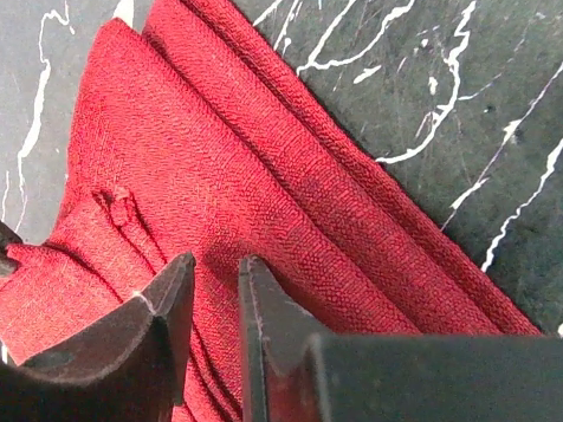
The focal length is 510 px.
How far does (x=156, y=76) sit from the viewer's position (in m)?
0.151

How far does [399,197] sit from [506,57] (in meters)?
0.038

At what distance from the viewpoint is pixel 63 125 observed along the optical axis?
0.201m

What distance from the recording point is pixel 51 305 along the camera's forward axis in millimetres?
190

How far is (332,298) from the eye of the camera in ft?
0.435

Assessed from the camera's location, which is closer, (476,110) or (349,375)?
(349,375)

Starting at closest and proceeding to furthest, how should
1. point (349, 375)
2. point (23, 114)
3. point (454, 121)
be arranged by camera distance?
point (349, 375) < point (454, 121) < point (23, 114)

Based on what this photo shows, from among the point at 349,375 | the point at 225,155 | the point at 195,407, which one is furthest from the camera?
the point at 195,407

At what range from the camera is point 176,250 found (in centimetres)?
16.4

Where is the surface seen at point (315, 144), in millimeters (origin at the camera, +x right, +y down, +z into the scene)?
(8, -17, 132)

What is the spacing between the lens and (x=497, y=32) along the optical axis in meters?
0.108

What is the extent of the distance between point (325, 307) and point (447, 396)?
4.00 inches

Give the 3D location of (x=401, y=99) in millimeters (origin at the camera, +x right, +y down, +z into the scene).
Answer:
(28, -26, 122)

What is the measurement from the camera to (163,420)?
0.343 ft

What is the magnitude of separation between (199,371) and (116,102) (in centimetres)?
9.1

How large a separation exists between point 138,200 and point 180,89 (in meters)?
0.043

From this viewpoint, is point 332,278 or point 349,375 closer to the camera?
point 349,375

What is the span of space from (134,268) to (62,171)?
0.210ft

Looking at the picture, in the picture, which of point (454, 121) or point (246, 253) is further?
point (246, 253)

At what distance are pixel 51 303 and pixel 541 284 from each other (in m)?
0.163

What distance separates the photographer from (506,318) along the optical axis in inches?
4.53

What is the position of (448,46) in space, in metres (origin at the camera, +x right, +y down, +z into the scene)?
(0.036, -0.036, 0.114)

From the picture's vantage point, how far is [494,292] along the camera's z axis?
11.6 centimetres
